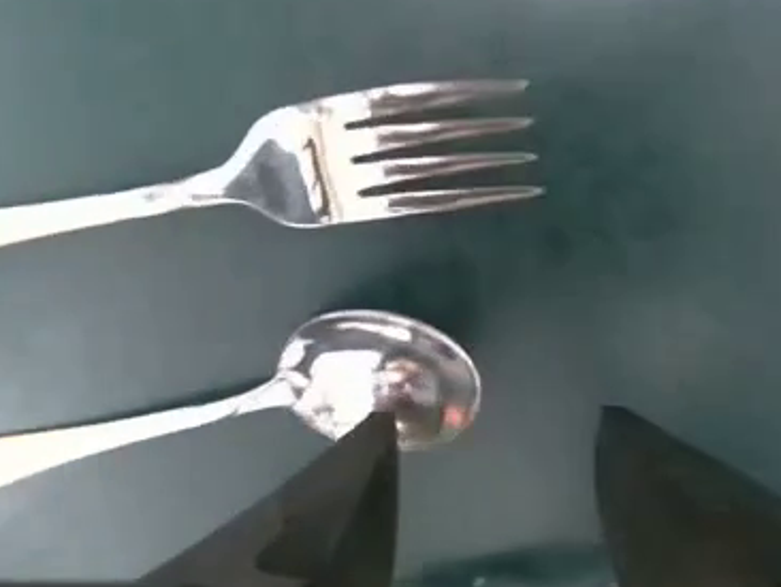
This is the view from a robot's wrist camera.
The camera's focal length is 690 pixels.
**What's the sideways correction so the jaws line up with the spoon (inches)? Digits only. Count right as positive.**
-0.9

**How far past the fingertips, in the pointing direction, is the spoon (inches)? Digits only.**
1.6

